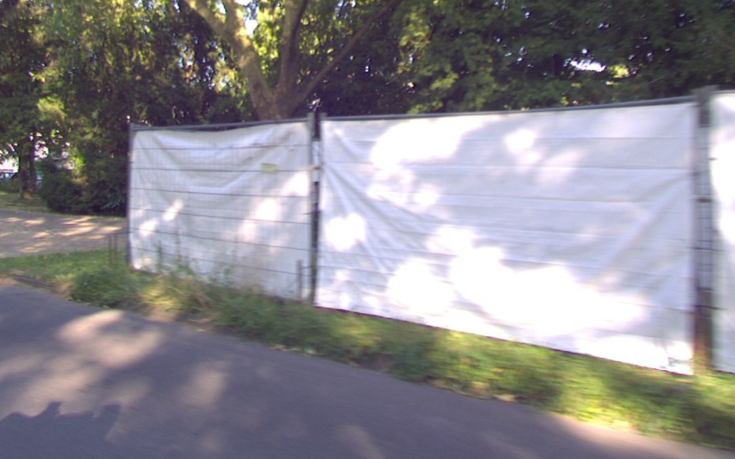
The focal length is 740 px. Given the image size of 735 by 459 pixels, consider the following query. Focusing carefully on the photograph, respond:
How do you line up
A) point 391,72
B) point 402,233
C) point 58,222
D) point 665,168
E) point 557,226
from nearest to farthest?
point 665,168 → point 557,226 → point 402,233 → point 58,222 → point 391,72

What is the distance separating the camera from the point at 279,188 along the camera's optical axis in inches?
295

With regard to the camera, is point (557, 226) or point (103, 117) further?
point (103, 117)

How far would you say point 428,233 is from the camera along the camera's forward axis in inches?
250

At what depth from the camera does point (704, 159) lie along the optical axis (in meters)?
4.90

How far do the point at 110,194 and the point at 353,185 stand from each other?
59.8 feet

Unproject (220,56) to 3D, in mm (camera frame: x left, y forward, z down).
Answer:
(5480, 26752, -6237)

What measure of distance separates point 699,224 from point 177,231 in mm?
5644

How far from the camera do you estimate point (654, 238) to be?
513cm

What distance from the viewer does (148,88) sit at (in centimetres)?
2379

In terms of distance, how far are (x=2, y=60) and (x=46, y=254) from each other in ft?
87.6

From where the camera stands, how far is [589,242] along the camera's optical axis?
542 cm

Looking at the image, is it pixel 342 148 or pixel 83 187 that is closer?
pixel 342 148

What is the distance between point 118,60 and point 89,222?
10328mm

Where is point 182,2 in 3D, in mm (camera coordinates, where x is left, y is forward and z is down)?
(6515, 25030, -7738)

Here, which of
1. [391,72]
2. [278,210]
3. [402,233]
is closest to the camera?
[402,233]

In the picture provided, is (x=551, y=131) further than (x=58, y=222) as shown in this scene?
No

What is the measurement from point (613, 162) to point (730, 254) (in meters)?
0.94

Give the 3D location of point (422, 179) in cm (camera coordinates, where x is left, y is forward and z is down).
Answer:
(-47, 640, -42)

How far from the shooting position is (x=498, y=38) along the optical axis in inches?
615

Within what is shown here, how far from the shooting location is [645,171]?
16.9 ft

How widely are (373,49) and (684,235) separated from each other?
747 inches

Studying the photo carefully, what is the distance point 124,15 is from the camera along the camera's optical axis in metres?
25.4
